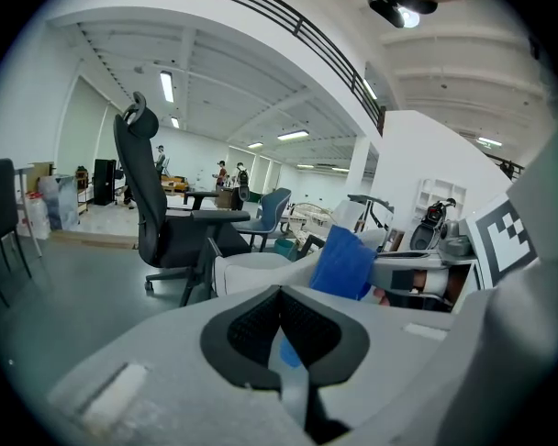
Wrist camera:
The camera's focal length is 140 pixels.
[INFO] the cloth at pixel column 342, row 262 camera range: 15 cm.
[INFO] depth of the chair at pixel column 257, row 273: 26 cm.
[INFO] depth separation point column 198, row 298 to point column 239, row 150: 406 cm.
[INFO] estimated depth of point column 396, row 173: 258 cm.
[INFO] point-to-point distance the chair at pixel column 257, row 273–point column 396, row 173: 381 cm.
[INFO] less depth (point column 368, row 105 vs point column 215, row 227): Point column 215, row 227.
[INFO] point column 192, row 102 depth beyond point column 204, row 266: 196 cm.
